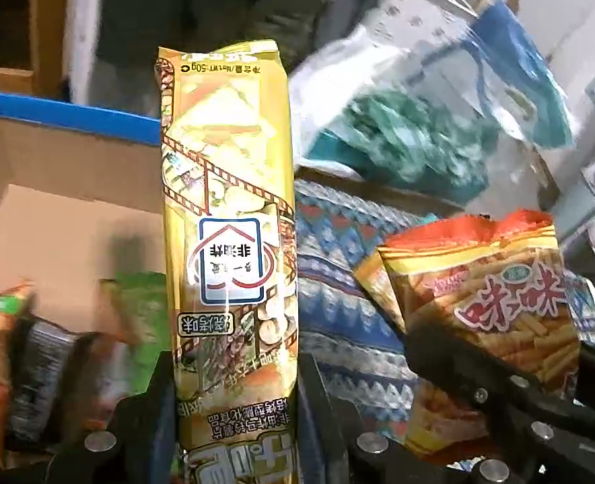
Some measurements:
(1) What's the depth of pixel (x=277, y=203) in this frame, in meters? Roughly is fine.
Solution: The depth is 0.12 meters.
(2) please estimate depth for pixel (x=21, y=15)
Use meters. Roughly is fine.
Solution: Approximately 0.57 meters.
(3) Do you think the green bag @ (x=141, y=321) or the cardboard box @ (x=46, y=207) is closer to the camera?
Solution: The green bag, by the look of it.
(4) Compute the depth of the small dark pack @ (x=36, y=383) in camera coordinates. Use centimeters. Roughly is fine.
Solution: It's about 23 centimeters away.
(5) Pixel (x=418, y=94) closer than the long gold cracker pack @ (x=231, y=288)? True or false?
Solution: False
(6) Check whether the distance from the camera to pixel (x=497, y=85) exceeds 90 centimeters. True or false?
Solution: False
